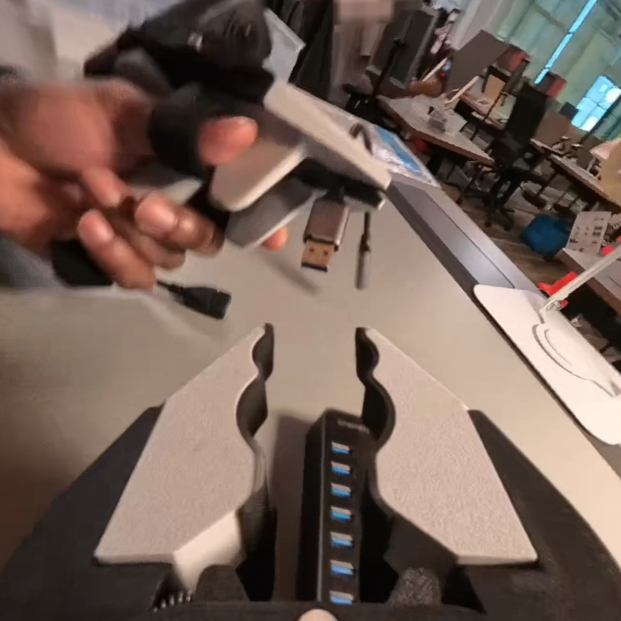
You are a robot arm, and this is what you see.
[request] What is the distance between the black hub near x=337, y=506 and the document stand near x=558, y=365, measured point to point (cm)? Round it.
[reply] Roughly 36 cm in a straight line.
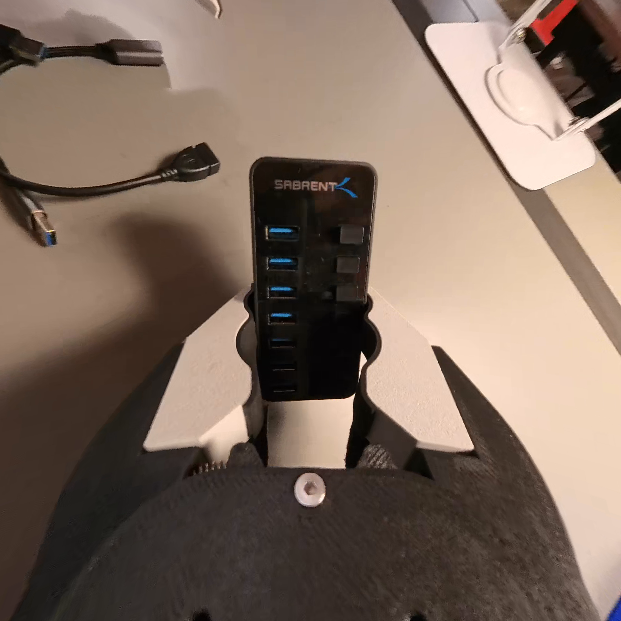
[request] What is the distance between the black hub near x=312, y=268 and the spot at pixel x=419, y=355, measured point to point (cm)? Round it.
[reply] Roughly 5 cm in a straight line.
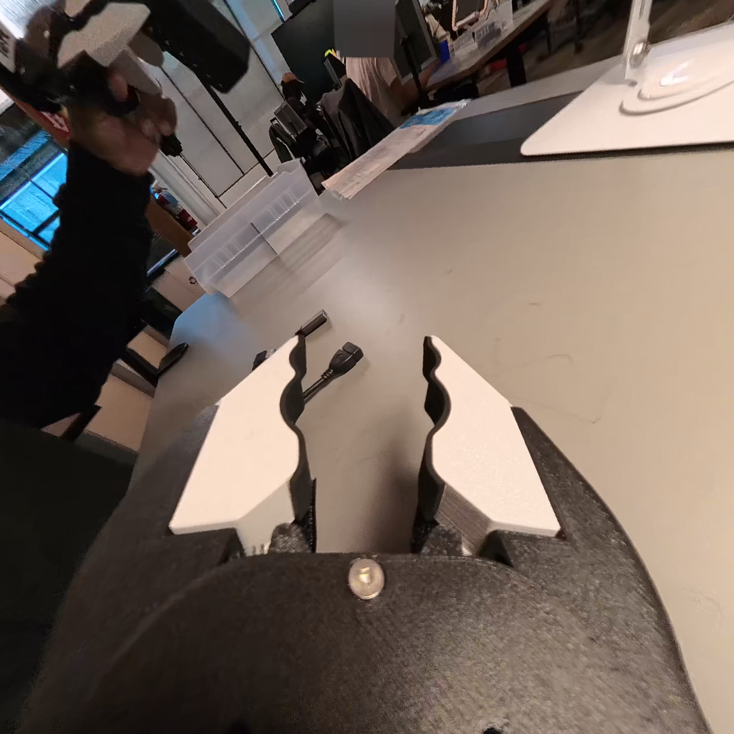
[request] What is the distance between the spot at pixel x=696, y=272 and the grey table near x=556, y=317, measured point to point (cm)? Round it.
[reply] Roughly 7 cm in a straight line.
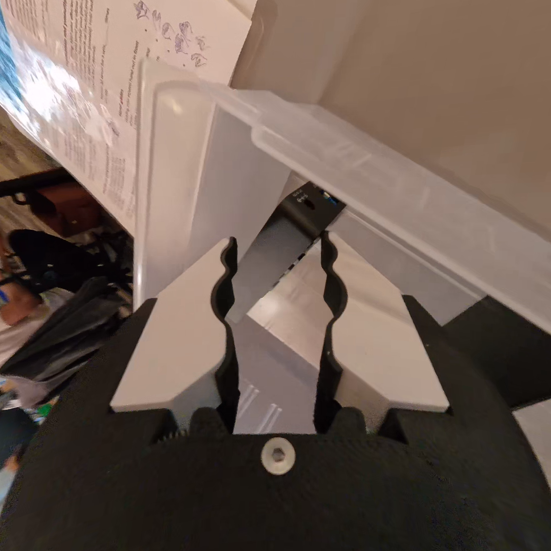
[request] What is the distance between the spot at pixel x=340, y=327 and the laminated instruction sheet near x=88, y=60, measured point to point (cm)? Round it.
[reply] Roughly 27 cm in a straight line.
